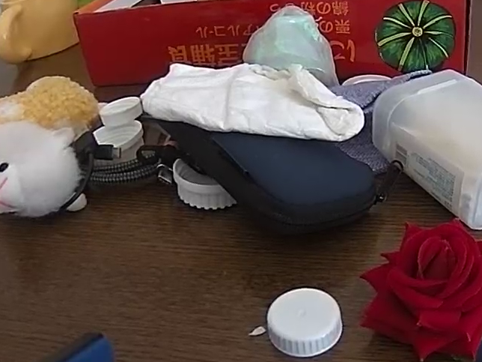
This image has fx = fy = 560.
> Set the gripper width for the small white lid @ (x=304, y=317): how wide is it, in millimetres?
29 millimeters
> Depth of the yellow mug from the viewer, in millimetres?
560 millimeters
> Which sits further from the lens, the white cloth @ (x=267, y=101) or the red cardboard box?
The red cardboard box
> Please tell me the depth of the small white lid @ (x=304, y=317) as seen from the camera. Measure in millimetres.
216 millimeters
